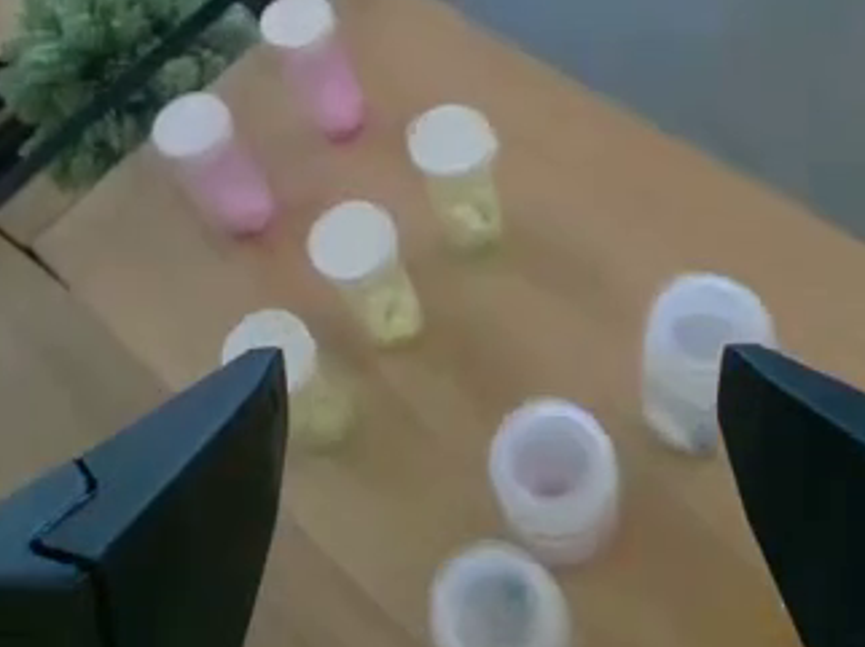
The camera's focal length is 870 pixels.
If you reflected this image in a mirror held along its bottom edge, would the reflection show the white cap at x=449, y=138 to the right or left of the pink bottle at x=299, y=33?
Answer: Right.
Sweeping your gaze from the left side of the picture, which of the white cap at x=449, y=138 or the pink bottle at x=299, y=33 would you notice later?
Answer: The white cap.
